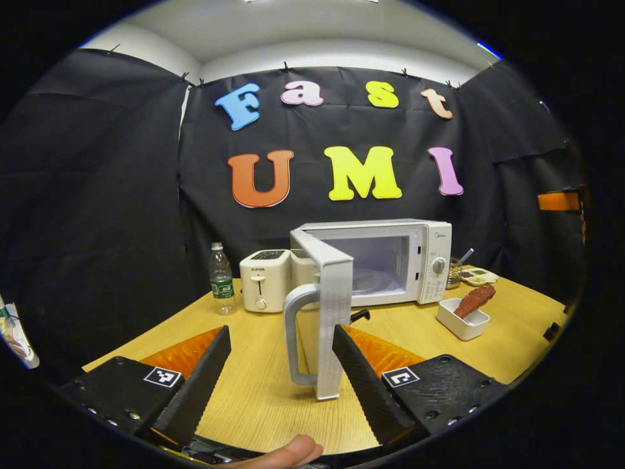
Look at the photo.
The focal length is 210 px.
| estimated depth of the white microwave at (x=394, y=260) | 0.610 m. |
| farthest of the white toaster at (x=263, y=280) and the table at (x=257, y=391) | The white toaster. |
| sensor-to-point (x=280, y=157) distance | 0.904 m. |
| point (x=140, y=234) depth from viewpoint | 0.639 m. |
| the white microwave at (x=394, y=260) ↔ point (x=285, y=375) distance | 0.482 m. |
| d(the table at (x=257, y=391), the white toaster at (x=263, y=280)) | 0.309 m. |
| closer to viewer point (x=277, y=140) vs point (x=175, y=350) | Point (x=175, y=350). |
